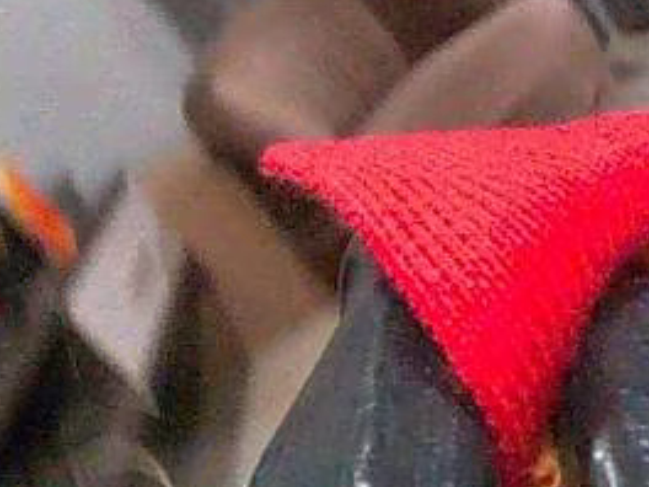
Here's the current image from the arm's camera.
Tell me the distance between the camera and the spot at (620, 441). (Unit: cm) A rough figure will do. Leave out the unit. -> 6
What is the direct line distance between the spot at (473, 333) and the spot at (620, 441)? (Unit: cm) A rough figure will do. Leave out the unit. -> 1
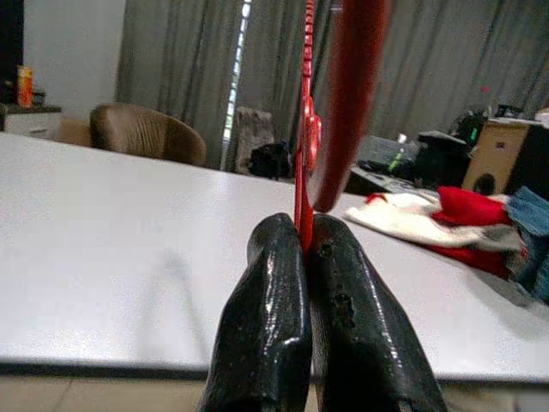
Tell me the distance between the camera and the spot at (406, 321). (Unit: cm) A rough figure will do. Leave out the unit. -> 6
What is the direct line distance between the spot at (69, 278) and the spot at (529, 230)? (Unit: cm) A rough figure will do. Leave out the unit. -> 55
